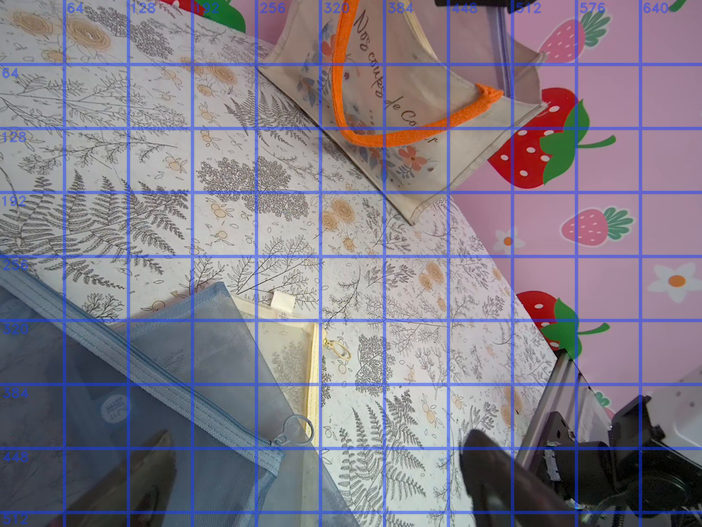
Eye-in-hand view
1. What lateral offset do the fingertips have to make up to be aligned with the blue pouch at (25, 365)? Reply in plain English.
Something like 171 millimetres to the left.
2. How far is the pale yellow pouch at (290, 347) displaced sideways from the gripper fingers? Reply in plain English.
That's 29 millimetres to the left.
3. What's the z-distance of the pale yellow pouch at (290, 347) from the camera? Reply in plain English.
I'd estimate 260 millimetres.
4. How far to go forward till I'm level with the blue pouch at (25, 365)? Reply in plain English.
About 66 millimetres, forward only.
